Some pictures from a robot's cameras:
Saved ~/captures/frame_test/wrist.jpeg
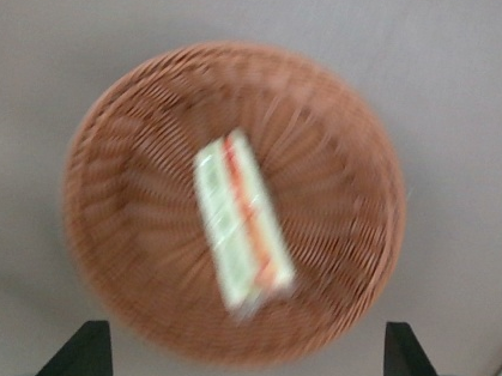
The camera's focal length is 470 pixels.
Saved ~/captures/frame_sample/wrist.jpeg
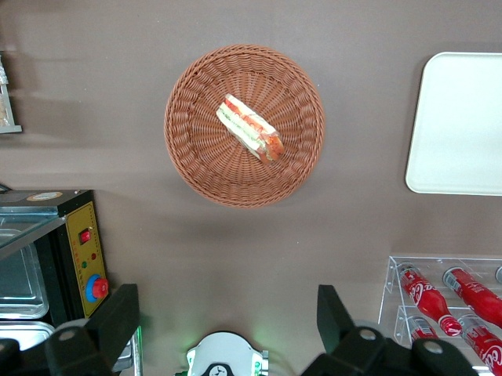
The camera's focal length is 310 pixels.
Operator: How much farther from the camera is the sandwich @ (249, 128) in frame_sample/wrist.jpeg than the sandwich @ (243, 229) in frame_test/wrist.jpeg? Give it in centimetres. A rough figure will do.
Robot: 15 cm
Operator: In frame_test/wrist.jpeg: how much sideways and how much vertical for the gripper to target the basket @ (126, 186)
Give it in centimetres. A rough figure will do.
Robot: 14 cm left; 0 cm up
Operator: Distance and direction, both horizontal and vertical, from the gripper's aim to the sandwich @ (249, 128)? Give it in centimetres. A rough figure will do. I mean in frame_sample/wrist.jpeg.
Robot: 1 cm right; 10 cm up
